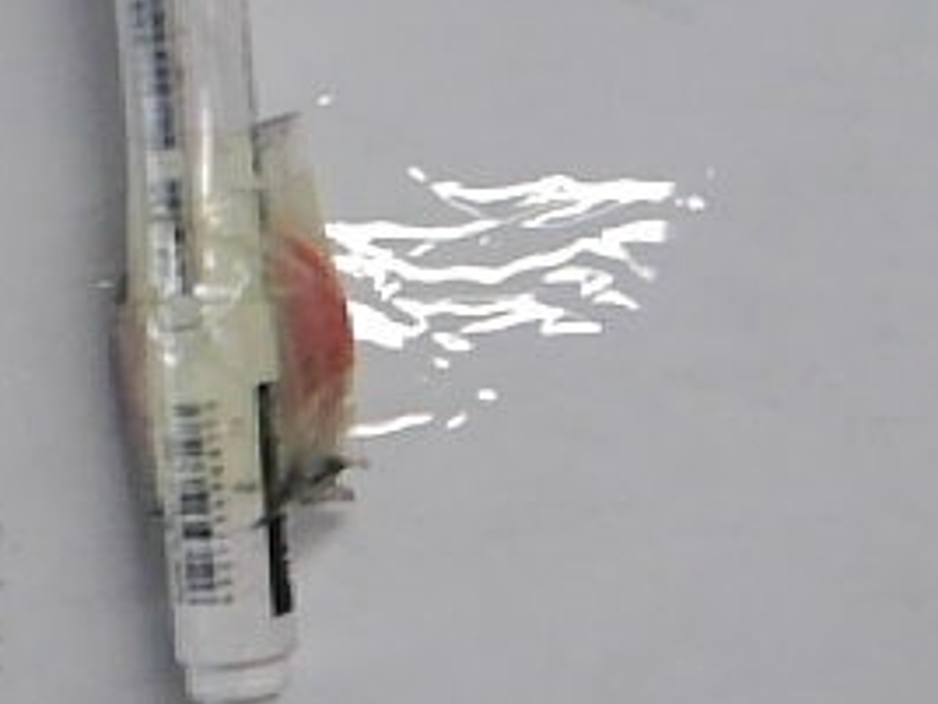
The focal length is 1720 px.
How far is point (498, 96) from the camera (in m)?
0.233
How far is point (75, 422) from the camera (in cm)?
22.1
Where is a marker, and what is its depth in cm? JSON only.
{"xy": [197, 316], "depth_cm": 20.2}
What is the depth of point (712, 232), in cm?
24.1
